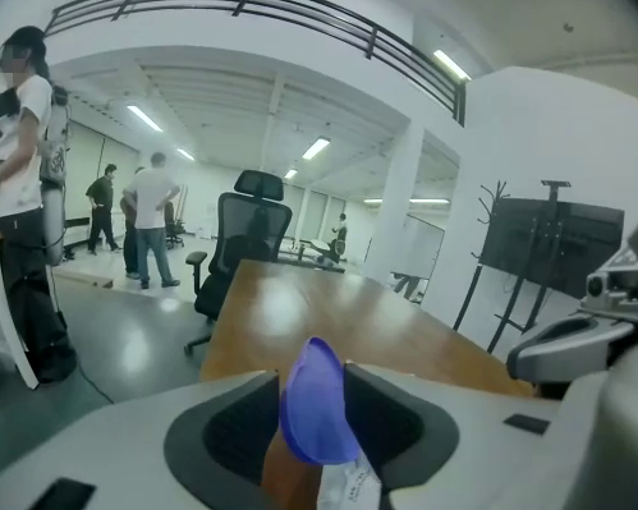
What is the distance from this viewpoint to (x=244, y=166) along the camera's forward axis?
18.217ft

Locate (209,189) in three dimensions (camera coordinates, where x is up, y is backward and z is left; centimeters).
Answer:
(206.8, -534.4, 332.5)

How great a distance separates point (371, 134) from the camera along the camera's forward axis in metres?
2.911

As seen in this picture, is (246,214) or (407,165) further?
(407,165)

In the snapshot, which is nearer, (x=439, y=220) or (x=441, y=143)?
(x=441, y=143)

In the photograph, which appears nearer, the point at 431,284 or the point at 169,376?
the point at 169,376

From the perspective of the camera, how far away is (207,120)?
304.5 cm

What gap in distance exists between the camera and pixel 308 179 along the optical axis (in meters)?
5.325

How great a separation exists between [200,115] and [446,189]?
5312mm

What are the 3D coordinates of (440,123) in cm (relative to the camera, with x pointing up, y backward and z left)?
(169.3, -202.2, -152.6)

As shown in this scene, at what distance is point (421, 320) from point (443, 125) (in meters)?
2.732

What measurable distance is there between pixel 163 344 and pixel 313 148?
3549 mm

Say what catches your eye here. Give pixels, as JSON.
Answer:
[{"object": "lid", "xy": [315, 398]}]

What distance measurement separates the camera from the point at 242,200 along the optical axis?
128.8 centimetres

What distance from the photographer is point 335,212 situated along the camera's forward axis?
5.519 m

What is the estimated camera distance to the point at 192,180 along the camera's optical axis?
5.130 metres

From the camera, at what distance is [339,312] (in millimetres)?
435

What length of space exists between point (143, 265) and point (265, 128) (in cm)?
306.8
